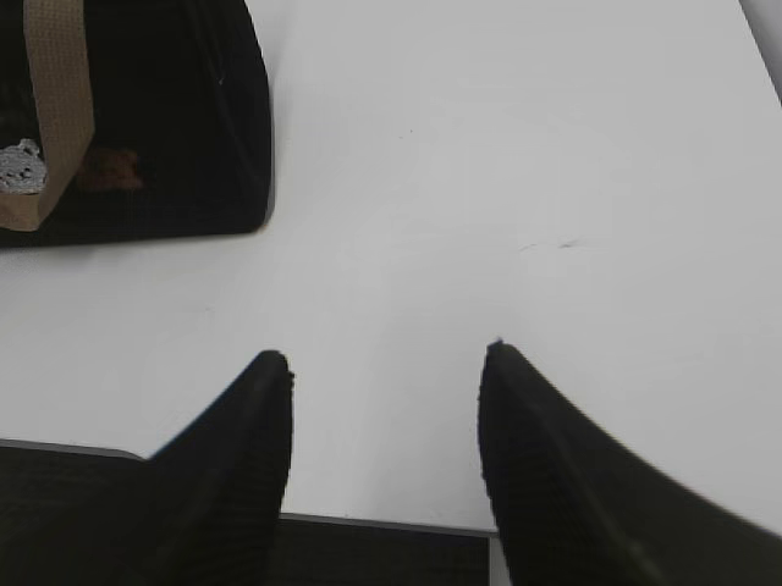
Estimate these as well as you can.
forward reach from the fingertips to the tan webbing handle: 20 cm
the bag seen at column 172, row 84 relative to gripper: Left by 11 cm, up by 3 cm and forward by 22 cm
lateral correction for the tan webbing handle: Left
